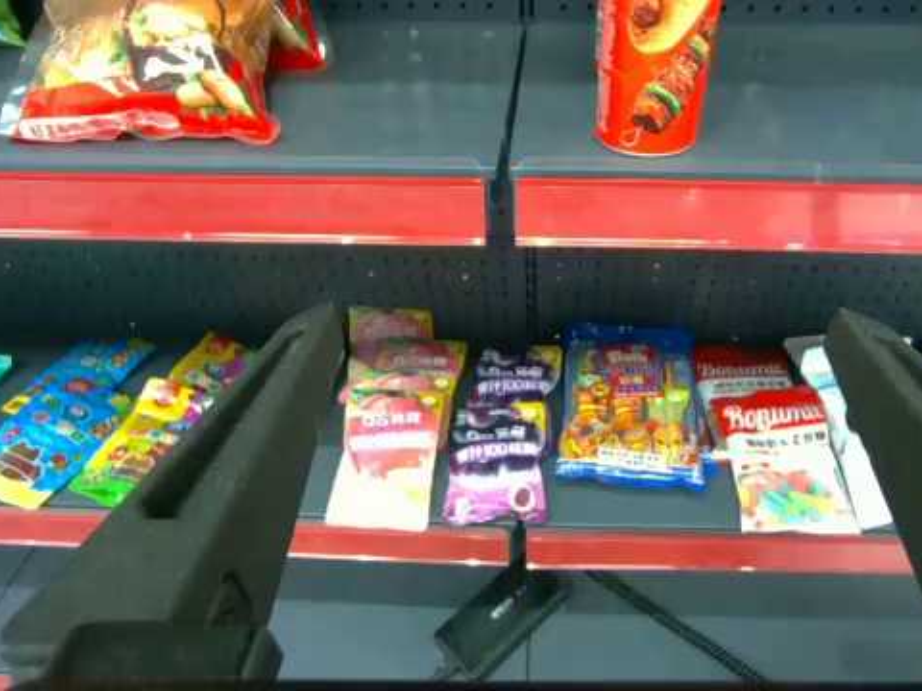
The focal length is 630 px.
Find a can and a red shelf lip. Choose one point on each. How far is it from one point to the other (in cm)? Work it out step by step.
Can: at (654, 31), depth ≈ 33.8 cm
Red shelf lip: at (577, 212), depth ≈ 37.1 cm
Difference in the image plane ≈ 9.8 cm
Depth difference = 37.1 - 33.8 = 3.3 cm
Distance = √(difference in the image plane² + depth difference²) = √(9.8² + 3.3²) = 10.3 cm
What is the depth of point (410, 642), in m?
0.921
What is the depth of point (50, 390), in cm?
77.0
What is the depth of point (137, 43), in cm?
39.2
